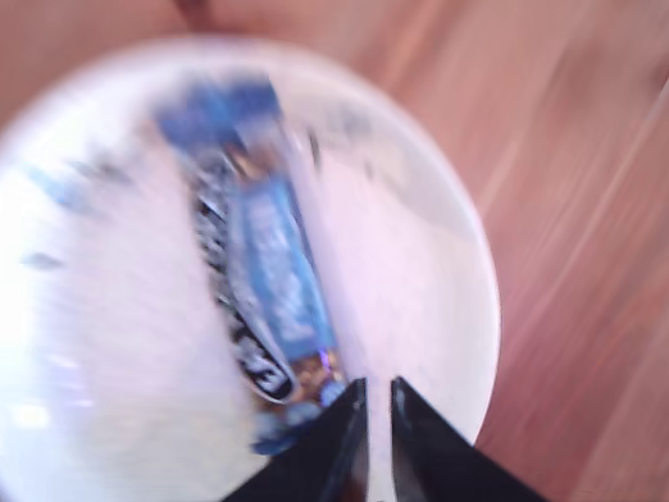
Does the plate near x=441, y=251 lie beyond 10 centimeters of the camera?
yes
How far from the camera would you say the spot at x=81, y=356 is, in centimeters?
22.3
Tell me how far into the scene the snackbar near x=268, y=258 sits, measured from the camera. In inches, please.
8.2
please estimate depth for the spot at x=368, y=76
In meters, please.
0.246
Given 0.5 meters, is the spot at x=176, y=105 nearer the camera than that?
yes
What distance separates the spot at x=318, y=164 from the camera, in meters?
0.231
